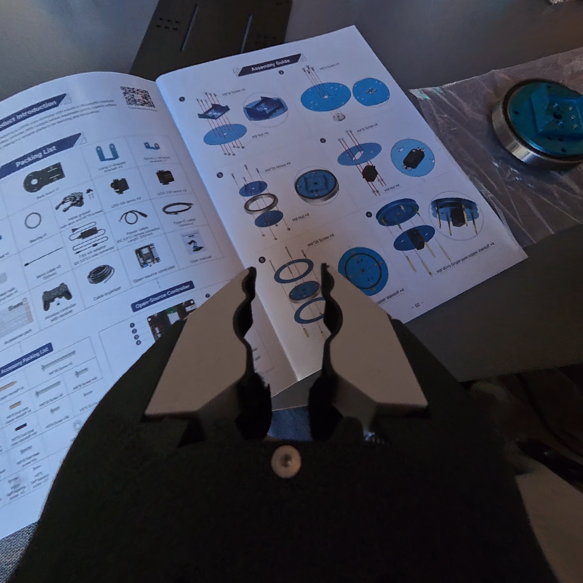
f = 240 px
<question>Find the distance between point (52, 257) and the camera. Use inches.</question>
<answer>6.4 inches</answer>
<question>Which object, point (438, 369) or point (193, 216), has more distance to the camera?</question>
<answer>point (193, 216)</answer>
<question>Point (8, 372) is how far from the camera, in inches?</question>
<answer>6.0 inches</answer>
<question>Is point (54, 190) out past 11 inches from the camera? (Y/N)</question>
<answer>N</answer>
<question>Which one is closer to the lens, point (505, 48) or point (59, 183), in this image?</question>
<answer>point (59, 183)</answer>
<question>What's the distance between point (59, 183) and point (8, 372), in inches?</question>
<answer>5.0 inches</answer>
